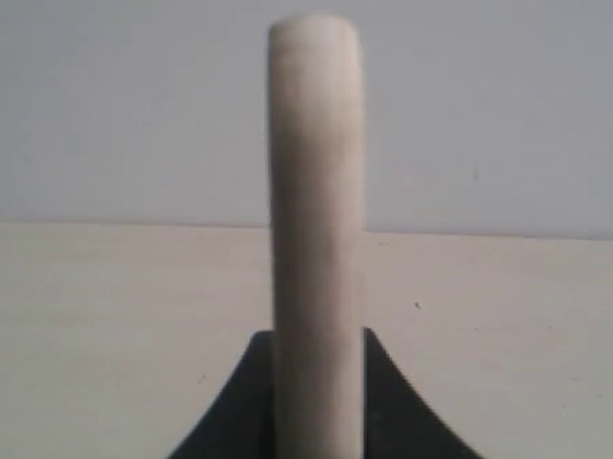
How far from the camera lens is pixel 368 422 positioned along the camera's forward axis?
0.09 meters

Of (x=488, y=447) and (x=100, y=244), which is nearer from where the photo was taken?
(x=488, y=447)

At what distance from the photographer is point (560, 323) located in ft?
1.21

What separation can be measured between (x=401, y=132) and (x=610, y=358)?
0.17 metres

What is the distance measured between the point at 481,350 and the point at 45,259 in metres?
0.28

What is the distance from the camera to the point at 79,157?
445 millimetres

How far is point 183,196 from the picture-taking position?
0.45m

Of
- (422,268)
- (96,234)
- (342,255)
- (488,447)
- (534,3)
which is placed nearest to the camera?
(342,255)

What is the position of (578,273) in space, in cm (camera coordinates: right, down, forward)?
(16.2, 2.6, 40.5)

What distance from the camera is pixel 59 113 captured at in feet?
1.41

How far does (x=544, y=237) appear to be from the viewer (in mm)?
440

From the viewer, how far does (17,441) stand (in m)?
0.32

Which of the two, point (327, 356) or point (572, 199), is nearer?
point (327, 356)

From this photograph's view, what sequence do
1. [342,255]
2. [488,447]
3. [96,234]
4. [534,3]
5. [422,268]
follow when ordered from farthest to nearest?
1. [96,234]
2. [422,268]
3. [534,3]
4. [488,447]
5. [342,255]

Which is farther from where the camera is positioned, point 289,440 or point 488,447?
point 488,447

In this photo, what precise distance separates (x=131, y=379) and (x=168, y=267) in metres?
0.10

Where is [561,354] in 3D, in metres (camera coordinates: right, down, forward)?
(0.130, 0.063, 0.348)

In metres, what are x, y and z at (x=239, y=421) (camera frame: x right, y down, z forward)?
(-0.009, 0.025, 0.088)

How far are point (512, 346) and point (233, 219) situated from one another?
0.20m

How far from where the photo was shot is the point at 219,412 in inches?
3.57

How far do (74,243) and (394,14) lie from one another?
10.09 inches

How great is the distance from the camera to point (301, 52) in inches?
2.70

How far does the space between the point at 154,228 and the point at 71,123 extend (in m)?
0.09
